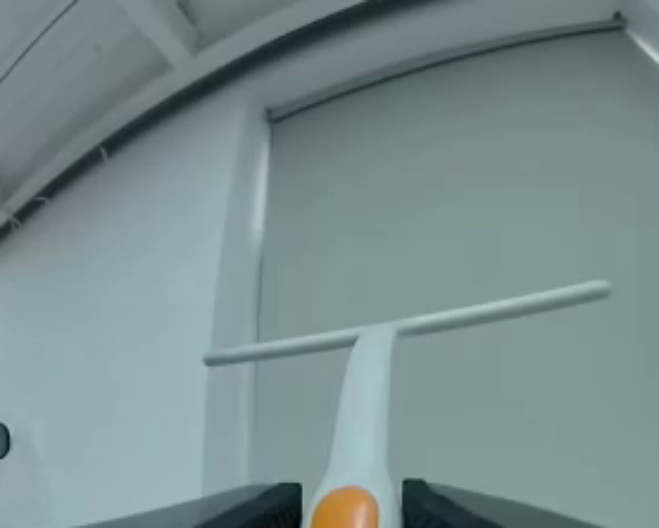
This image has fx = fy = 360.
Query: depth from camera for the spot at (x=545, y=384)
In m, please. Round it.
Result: Approximately 0.65 m
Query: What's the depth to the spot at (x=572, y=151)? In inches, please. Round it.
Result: Approximately 36 in
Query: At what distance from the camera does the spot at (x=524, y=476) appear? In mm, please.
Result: Approximately 571 mm
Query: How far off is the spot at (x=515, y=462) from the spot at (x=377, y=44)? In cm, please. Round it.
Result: Approximately 149 cm
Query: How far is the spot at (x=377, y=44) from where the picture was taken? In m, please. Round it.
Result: Approximately 1.34 m
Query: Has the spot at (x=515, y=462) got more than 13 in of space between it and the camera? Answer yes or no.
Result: Yes
